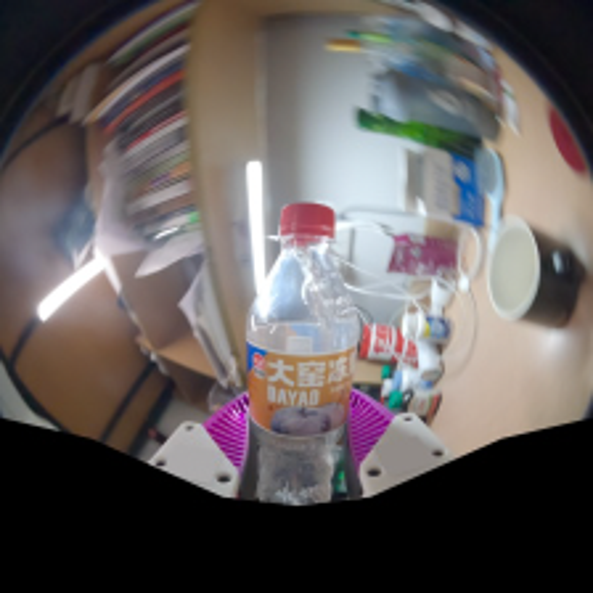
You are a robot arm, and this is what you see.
- Let me know the depth of the spot at pixel [406, 252].
- about 0.442m
- Let me check the distance from the spot at pixel [390, 377] to the spot at pixel [398, 342].
- about 0.099m
- What's the z-distance of the spot at pixel [398, 342] from the camera?
- about 0.565m
- How far is the spot at pixel [131, 281] from where the picture was taken?
- about 0.541m
- Depth of the spot at pixel [353, 104] from the viewer?
- about 0.431m
